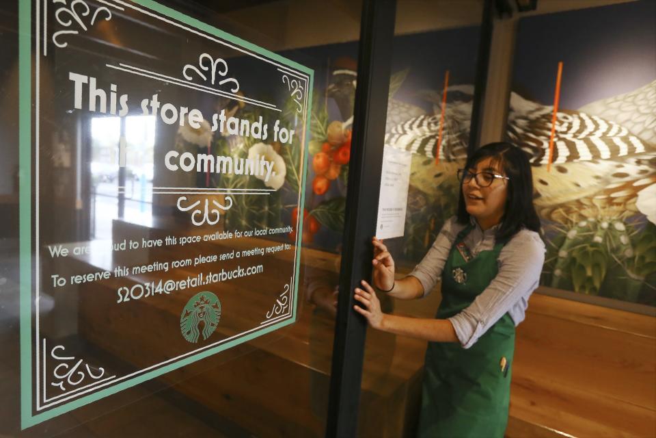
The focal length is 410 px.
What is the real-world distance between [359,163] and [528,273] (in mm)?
615

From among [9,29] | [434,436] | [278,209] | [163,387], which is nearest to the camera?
[9,29]

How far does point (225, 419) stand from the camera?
2.90 feet

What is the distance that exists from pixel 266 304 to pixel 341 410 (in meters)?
0.51

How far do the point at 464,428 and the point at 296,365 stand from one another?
717 millimetres

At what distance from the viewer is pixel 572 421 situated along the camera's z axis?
181 centimetres

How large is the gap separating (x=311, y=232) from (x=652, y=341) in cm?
172

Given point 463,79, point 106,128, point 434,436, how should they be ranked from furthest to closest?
point 463,79
point 434,436
point 106,128

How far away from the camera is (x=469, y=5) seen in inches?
78.0

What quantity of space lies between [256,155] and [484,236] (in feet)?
2.89

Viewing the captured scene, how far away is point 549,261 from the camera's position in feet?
6.99

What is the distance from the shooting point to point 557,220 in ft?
6.91

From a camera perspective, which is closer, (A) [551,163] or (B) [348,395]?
(B) [348,395]

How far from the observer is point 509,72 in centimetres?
218

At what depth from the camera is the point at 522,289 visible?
1.23m

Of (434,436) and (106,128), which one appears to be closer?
(106,128)

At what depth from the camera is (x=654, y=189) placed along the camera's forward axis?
187cm

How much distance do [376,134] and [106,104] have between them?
2.37 feet

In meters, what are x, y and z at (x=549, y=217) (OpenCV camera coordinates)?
(1.15, -0.01, 2.12)

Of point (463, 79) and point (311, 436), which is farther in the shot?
point (463, 79)

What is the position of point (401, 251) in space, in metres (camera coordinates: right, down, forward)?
(0.26, 0.12, 1.47)

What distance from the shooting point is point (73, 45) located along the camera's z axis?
0.53 m

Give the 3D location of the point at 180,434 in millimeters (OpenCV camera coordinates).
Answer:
(-282, 410, 776)
